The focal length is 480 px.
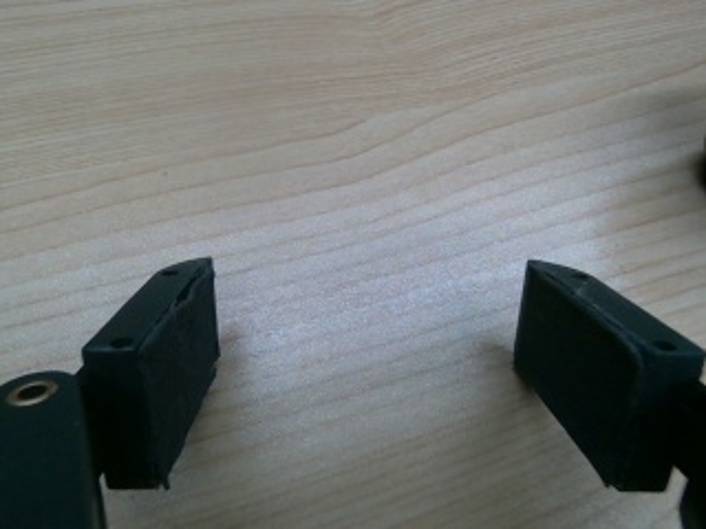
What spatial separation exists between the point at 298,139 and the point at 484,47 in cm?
7.4

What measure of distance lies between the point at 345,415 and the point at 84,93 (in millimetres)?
124

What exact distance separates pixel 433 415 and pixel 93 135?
0.120 metres

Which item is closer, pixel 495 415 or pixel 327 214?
pixel 495 415

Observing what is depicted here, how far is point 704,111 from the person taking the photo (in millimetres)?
153

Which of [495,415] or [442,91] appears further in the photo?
[442,91]

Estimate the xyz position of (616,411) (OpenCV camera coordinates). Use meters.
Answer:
(0.035, 0.019, 0.065)

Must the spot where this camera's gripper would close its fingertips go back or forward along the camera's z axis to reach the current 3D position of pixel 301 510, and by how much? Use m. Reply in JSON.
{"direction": "back", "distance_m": 0.023}

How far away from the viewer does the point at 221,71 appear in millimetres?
150

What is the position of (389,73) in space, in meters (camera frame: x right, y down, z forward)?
(0.011, -0.061, 0.154)

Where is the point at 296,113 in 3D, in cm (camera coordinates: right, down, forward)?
(-1.7, -4.5, 14.3)

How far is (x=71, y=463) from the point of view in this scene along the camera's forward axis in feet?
0.148

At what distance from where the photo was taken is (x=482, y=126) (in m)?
0.144

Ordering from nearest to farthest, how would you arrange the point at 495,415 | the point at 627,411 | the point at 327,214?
the point at 627,411 < the point at 495,415 < the point at 327,214

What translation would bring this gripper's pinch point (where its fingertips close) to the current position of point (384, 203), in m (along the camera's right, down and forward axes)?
(0.006, -0.024, 0.014)

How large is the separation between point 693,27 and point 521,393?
6.07 inches

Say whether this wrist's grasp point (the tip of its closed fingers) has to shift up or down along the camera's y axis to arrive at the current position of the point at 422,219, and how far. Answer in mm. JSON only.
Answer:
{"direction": "up", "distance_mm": 19}

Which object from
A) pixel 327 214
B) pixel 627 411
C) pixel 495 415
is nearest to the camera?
pixel 627 411

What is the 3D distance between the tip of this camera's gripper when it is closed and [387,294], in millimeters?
6

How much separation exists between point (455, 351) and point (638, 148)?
8.7 cm

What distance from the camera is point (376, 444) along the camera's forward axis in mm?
98

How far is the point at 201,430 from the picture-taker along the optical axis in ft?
0.318

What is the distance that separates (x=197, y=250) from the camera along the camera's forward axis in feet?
0.385

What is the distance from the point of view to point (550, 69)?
6.25 inches

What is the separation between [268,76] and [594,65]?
10.7cm

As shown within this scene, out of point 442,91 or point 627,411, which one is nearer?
point 627,411

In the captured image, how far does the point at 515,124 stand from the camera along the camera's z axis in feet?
0.478
